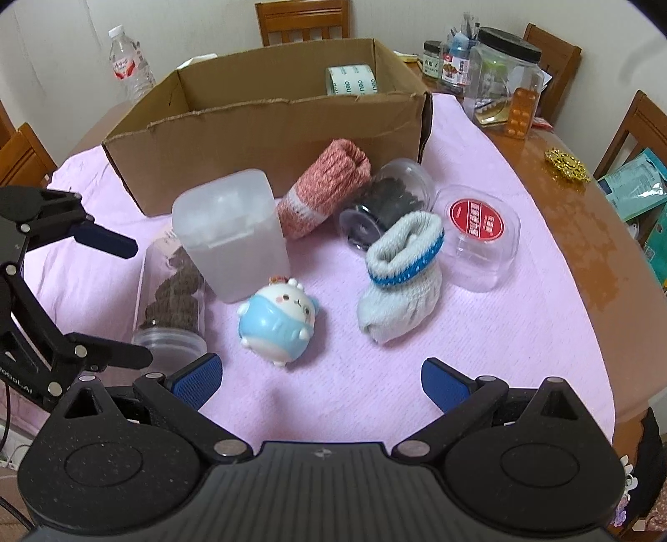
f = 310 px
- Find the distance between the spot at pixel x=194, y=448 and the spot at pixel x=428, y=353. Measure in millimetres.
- 175 millimeters
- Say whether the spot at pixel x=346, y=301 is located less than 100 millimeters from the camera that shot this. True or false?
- false
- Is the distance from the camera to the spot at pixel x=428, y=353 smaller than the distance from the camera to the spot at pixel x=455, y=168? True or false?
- true
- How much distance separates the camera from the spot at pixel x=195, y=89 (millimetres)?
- 364 millimeters
